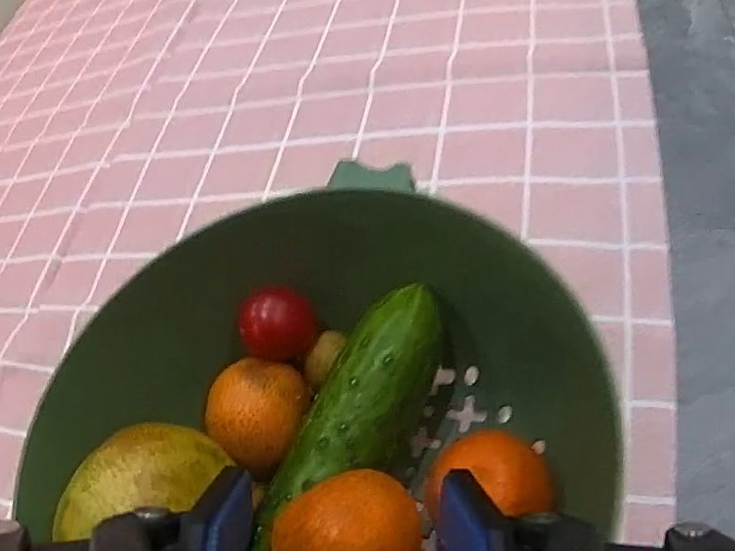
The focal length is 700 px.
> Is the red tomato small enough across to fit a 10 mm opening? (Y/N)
N.
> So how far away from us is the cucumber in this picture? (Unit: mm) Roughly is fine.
235 mm, roughly.
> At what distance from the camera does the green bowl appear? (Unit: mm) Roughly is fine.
Maybe 228 mm.
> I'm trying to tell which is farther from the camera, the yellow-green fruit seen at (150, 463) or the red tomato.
The red tomato, by depth.
